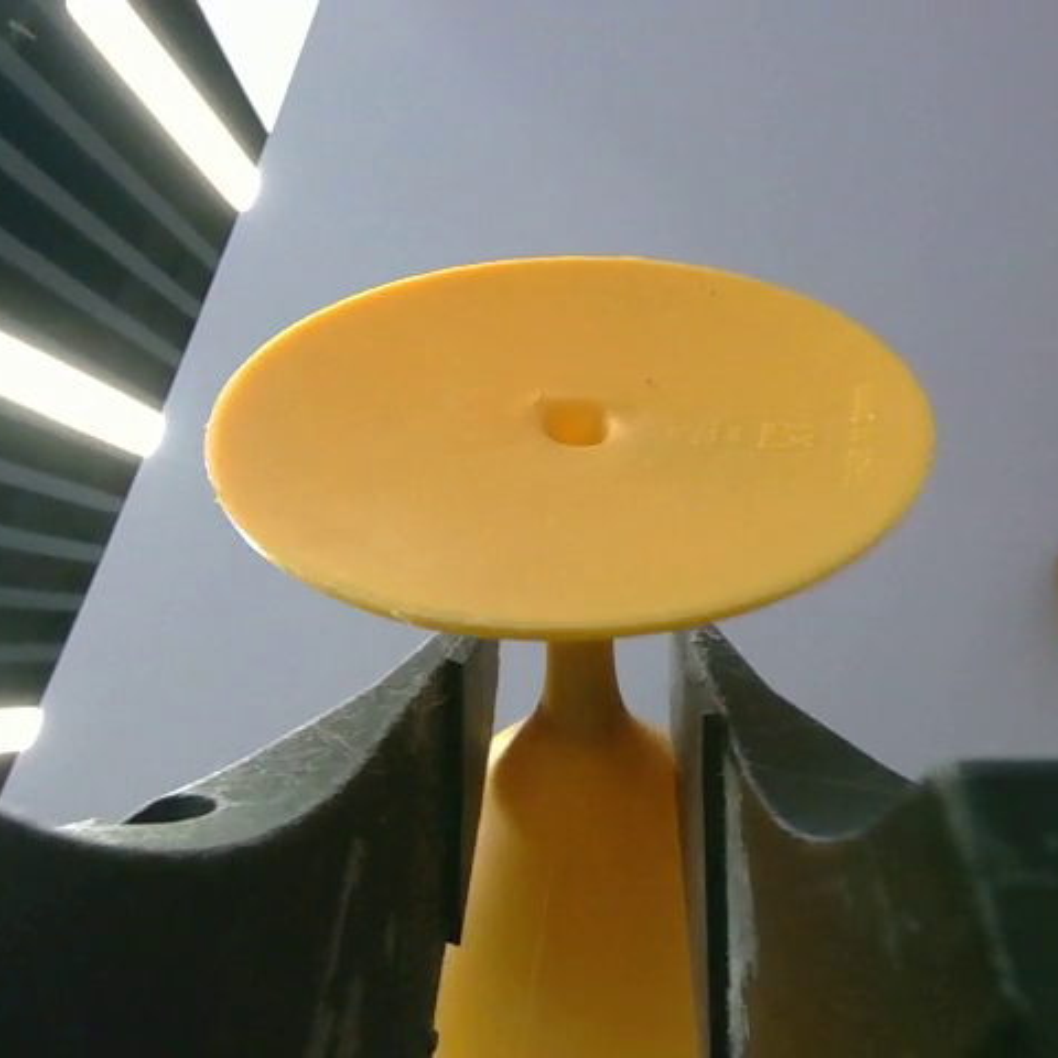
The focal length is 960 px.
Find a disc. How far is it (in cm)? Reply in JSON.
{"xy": [558, 446], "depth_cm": 9.6}
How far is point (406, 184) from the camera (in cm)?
60.7
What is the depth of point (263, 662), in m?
0.60
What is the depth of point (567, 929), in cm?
12.1
